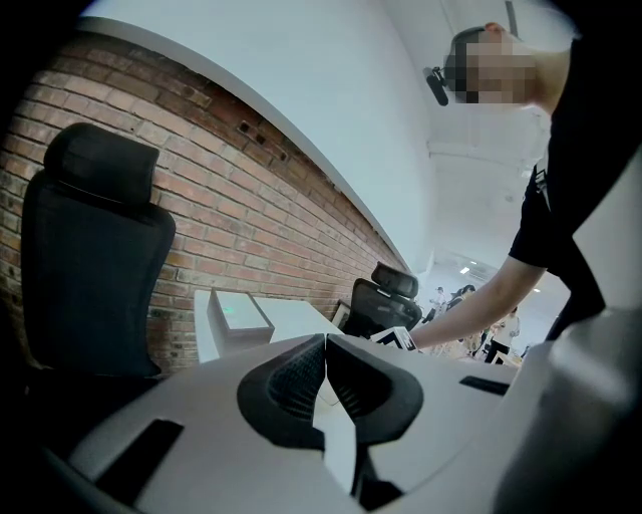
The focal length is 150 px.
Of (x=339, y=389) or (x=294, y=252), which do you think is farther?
(x=294, y=252)

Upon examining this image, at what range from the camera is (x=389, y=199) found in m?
1.084

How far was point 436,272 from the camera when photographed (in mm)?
3678

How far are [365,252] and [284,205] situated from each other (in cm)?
91.5

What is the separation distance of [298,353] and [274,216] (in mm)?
652

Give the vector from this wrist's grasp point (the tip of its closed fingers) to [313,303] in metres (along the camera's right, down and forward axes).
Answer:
(-0.084, 0.270, 0.948)

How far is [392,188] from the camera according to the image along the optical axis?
3.510 feet

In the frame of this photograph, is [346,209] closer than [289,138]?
No

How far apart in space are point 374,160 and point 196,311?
1.123 m

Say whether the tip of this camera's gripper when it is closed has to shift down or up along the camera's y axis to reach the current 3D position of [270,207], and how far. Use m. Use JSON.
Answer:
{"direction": "up", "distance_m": 0.276}

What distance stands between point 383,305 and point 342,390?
3.221 ft

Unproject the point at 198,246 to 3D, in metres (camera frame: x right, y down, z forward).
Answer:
(-0.459, -0.045, 0.459)

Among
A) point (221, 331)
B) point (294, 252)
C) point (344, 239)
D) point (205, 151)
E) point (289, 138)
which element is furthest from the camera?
point (344, 239)

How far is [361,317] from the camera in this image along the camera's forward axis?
1085 millimetres

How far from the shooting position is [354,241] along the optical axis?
1168 millimetres

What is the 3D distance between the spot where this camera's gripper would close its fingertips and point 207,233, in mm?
583

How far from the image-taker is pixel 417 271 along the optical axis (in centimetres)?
299.7

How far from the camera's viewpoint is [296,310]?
2.439 feet

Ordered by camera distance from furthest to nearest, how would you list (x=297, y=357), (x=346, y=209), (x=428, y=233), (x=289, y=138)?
(x=428, y=233) > (x=346, y=209) > (x=289, y=138) > (x=297, y=357)

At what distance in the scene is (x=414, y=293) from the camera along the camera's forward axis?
884 mm

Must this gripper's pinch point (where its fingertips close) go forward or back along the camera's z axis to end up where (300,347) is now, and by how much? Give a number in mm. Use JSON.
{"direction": "back", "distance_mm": 28}

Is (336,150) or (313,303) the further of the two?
(313,303)

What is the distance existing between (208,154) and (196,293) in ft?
1.654

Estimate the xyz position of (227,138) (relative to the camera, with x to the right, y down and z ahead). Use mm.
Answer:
(-341, -426, 395)

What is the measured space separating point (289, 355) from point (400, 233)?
1.699 m

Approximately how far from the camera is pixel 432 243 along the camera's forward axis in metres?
2.807

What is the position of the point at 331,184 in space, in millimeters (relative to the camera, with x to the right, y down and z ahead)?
(42, -424, 808)
